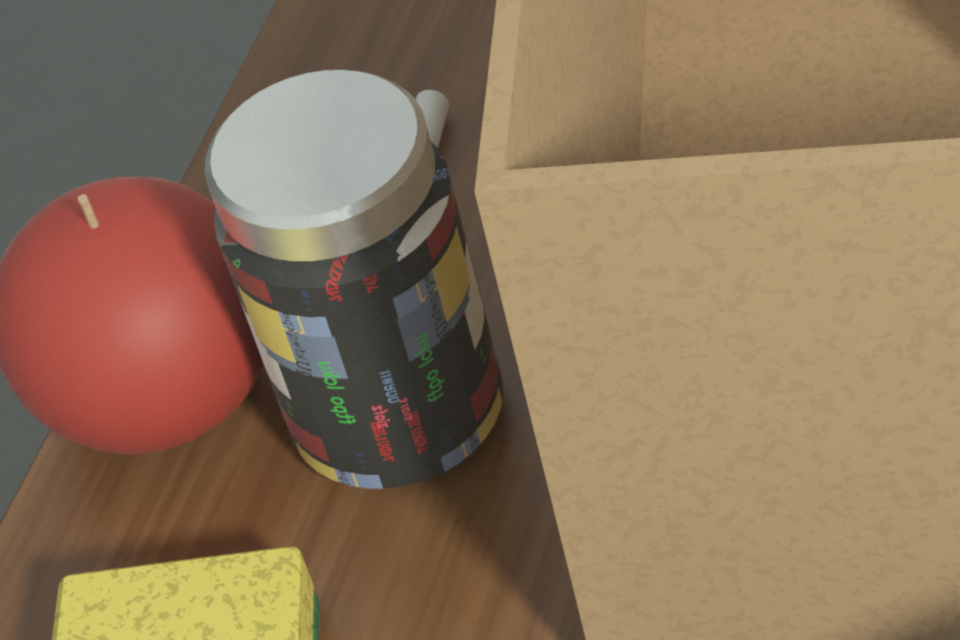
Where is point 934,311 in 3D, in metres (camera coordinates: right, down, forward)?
(0.090, -0.002, 0.445)

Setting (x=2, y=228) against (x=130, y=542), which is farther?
(x=2, y=228)

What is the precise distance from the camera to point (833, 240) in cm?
43.2

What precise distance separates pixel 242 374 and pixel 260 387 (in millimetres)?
38

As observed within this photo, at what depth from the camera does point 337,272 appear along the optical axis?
54.0 centimetres

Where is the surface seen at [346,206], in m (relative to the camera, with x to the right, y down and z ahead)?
(-0.031, -0.027, 0.529)

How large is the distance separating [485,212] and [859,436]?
100 millimetres

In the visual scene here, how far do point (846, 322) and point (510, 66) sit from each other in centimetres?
8.5

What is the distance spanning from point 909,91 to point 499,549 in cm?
19.6

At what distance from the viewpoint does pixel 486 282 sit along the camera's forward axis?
65.1 centimetres

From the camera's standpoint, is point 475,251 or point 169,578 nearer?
point 169,578

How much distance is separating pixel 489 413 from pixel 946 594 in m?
0.141

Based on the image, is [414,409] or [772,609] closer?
[772,609]

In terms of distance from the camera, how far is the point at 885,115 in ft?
2.177

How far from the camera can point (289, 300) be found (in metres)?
0.546

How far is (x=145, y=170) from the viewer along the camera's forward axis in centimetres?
207.4

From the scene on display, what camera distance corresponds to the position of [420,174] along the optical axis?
540 mm

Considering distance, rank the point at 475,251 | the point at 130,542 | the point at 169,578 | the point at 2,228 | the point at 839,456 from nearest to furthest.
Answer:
the point at 839,456, the point at 169,578, the point at 130,542, the point at 475,251, the point at 2,228

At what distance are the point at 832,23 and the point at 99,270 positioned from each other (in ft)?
0.817

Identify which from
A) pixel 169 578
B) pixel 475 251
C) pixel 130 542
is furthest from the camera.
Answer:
pixel 475 251

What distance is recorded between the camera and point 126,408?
587 millimetres

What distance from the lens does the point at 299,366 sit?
0.567 metres

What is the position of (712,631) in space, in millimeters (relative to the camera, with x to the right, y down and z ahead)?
(55, 74, 534)
